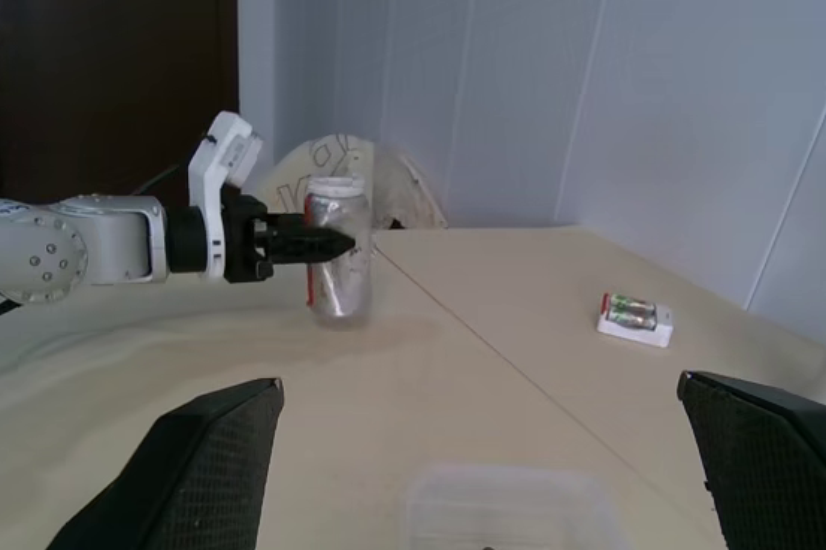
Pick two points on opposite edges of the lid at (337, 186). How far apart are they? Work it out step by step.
Actual span ~ 4.4 cm
Edge pixels: (308, 188), (363, 186)
Span in pixels = sqrt((363 - 308)**2 + (188 - 186)**2) = 55 px
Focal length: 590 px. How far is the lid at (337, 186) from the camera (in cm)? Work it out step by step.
Distance from the camera = focal length * actual span / span in pixels = 590 * 4.4 / 55 = 47.2 cm
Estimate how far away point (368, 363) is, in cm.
48.0
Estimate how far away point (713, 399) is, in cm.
9.3
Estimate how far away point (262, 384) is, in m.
0.096
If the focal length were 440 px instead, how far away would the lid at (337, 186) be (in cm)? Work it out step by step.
Distance from the camera = focal length * actual span / span in pixels = 440 * 4.4 / 55 = 35.2 cm
